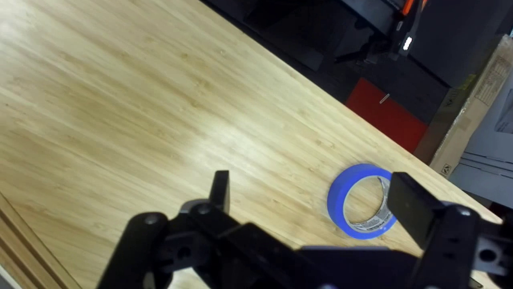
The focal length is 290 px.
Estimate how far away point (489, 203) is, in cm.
131.3
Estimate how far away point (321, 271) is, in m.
0.08
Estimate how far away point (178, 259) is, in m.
0.11
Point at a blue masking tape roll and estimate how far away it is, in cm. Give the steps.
Position in the image: (366, 230)
Edges: (356, 164), (364, 239)
Size in the image = √((364 − 356)² + (239 − 164)²) = 75 px
Physical size ≈ 10.5 cm
Depth = focal length × physical size / size in the image = 290 × 10.5 / 75 = 40.6 cm
